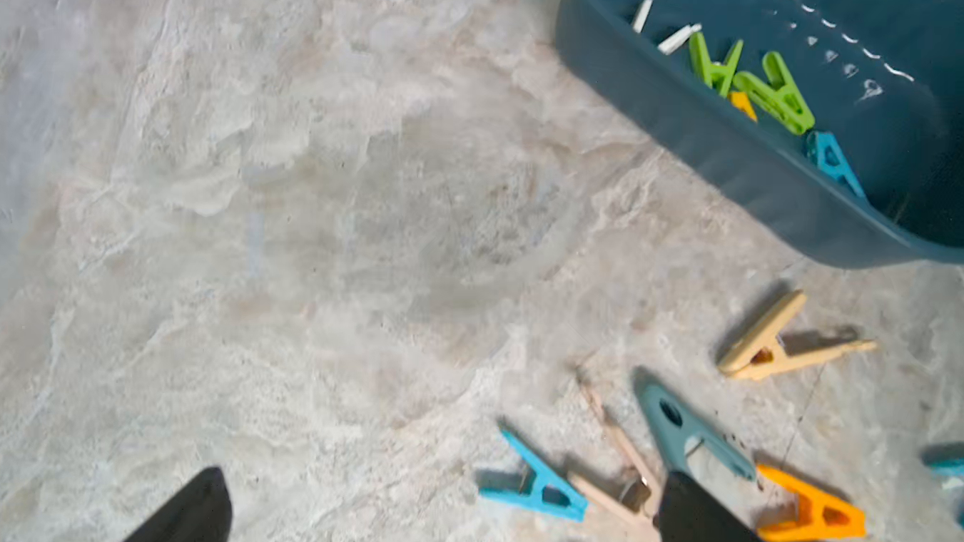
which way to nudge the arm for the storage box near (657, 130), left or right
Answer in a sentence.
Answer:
The lateral correction needed for the storage box is to the right.
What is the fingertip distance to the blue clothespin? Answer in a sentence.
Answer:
The blue clothespin lies roughly 14.4 centimeters from the fingertips.
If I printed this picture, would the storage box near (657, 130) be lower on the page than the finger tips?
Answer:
No.
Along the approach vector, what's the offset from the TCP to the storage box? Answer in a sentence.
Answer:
The along-axis distance from the fingertips to the storage box works out to 19.6 centimeters.
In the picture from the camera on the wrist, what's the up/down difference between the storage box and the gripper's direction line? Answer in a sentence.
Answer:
In the gripper frame, the vertical correction needed to align with the storage box is 0.4 centimeters up.
